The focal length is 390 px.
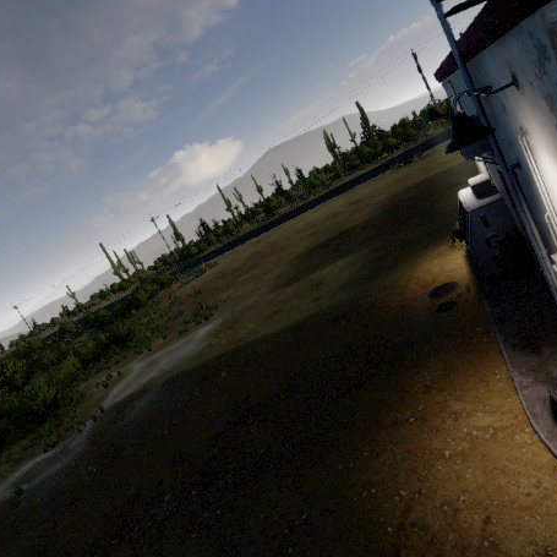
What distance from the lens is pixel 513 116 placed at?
4121 mm

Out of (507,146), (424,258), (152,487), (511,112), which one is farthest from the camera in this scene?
(424,258)

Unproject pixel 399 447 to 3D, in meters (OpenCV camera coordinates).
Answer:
(1.65, 2.32, 5.59)

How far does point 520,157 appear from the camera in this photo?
15.2 ft

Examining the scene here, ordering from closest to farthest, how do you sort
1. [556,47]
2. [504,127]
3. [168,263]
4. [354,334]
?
1. [556,47]
2. [504,127]
3. [354,334]
4. [168,263]

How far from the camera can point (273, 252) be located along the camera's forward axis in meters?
26.7

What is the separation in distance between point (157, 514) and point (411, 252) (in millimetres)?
9971

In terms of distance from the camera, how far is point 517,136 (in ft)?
14.3

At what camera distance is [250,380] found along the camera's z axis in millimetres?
10418

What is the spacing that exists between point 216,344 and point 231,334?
0.71m

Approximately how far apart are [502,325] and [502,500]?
324 cm

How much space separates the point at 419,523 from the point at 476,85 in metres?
5.47

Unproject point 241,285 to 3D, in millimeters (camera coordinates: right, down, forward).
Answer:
(-2201, 396, 22626)

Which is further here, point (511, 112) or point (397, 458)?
point (397, 458)

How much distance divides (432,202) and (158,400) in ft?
44.5

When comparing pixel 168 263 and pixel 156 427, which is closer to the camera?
pixel 156 427

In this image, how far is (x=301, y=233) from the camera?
27688 mm

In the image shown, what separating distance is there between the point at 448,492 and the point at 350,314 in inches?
254

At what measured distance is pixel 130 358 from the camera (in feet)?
69.3

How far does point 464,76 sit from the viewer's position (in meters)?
5.19

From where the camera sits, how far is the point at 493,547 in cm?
387

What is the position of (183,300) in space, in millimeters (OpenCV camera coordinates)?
(-7088, 1581, 28479)

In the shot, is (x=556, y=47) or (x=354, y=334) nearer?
(x=556, y=47)
